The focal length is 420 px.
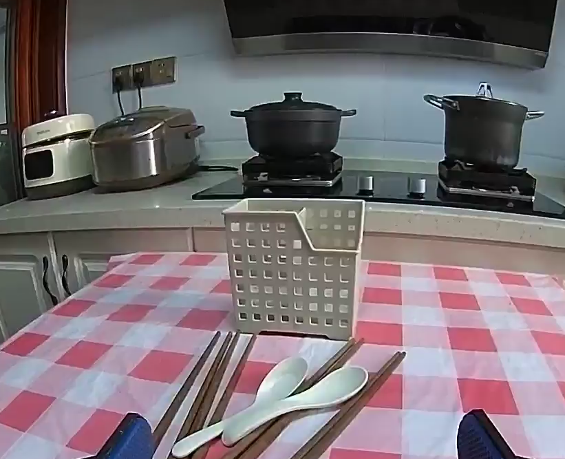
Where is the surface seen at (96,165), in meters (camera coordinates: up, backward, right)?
(0.190, -1.078, -0.504)

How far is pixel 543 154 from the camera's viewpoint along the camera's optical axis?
1151mm

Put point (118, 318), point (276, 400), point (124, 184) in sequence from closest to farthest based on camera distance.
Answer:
point (276, 400), point (118, 318), point (124, 184)

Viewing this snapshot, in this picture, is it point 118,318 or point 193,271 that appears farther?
point 193,271

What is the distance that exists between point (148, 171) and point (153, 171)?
0.044 ft

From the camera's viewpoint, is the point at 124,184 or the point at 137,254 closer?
the point at 137,254

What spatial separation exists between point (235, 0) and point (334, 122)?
488mm

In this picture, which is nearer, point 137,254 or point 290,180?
point 137,254

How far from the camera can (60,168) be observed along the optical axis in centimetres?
113.5

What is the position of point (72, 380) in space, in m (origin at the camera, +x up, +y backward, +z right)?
(-0.156, -0.404, -0.234)

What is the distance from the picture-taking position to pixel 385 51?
44.31 inches

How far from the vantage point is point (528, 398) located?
33.9 cm

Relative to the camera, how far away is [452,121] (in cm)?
91.8

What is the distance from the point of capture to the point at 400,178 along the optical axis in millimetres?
1054

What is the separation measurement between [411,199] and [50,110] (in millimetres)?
1389

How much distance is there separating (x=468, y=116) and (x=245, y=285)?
2.238 ft

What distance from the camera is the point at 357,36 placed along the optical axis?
43.75 inches

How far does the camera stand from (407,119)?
1.239 m

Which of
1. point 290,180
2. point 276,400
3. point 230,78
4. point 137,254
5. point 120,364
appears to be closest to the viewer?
point 276,400

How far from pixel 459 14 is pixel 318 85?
1.585ft

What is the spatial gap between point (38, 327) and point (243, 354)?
328 millimetres

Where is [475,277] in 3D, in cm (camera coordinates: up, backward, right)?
(-7.3, -66.2, 32.6)

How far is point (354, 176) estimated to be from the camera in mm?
1072
